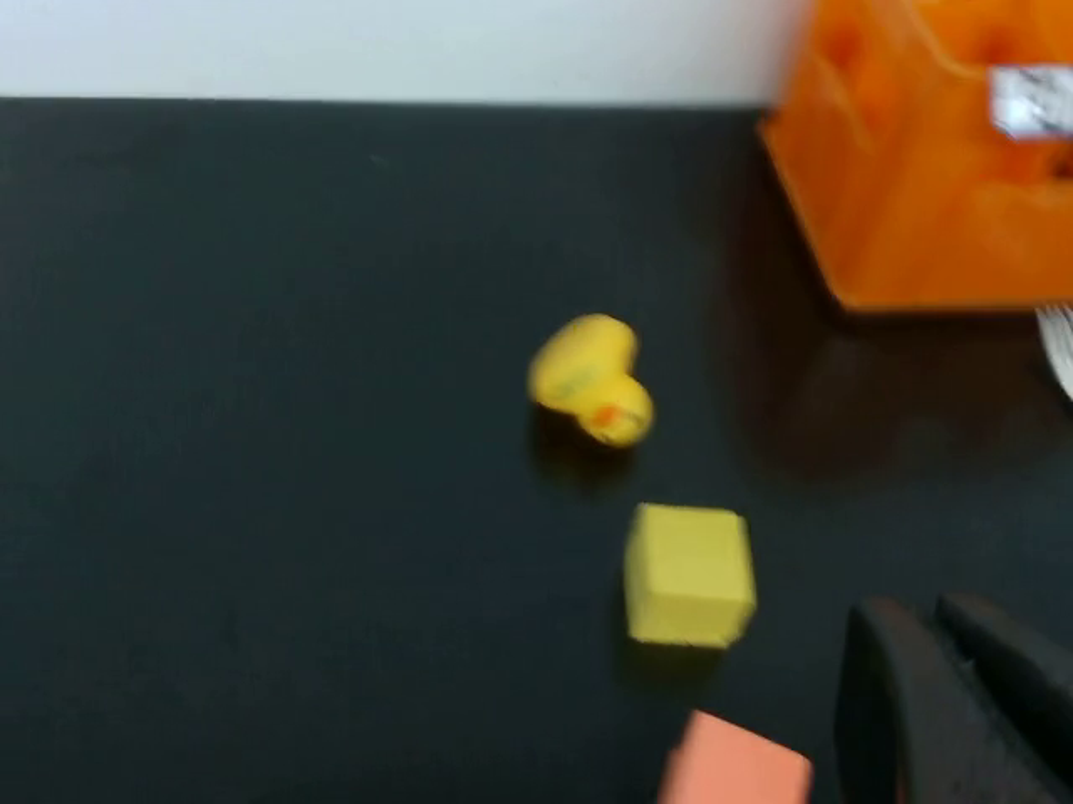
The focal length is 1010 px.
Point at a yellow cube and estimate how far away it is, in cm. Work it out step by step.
Position in the image: (688, 577)
Opposite edges: (685, 645), (695, 508)
Size in the image = √((695 - 685)² + (645 - 508)²) = 137 px
True size ≈ 5.2 cm
Depth = focal length · true size / size in the image = 1010 · 5.2 / 137 = 38.3 cm
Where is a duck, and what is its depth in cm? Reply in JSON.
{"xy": [589, 382], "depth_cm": 41.7}
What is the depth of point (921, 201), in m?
0.453
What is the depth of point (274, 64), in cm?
55.4
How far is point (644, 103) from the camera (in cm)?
60.6
